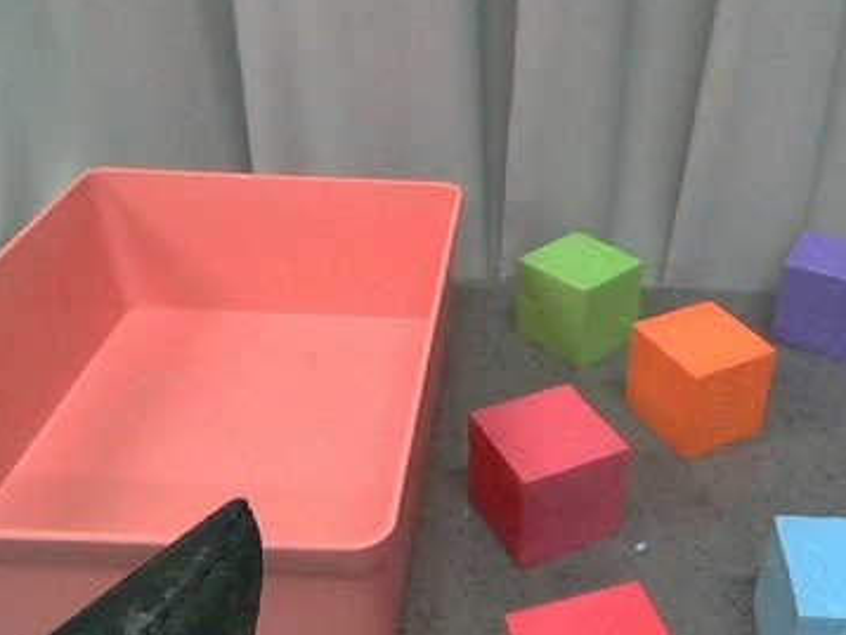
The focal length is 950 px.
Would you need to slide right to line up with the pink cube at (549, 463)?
No.
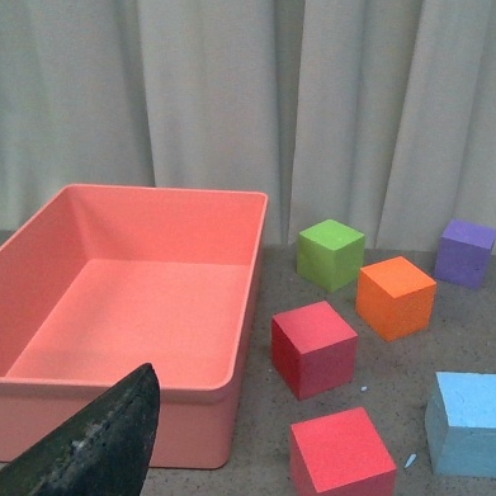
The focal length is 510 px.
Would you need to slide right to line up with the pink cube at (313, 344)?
No.
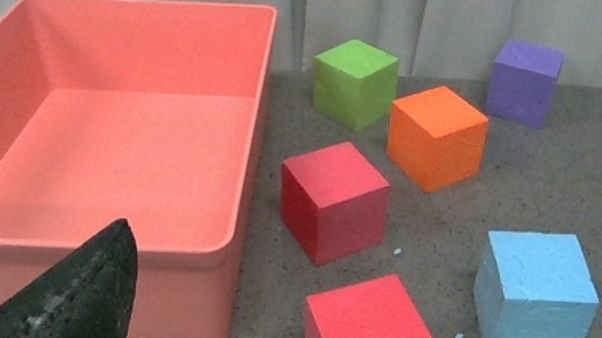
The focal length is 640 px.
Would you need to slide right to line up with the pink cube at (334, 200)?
No.
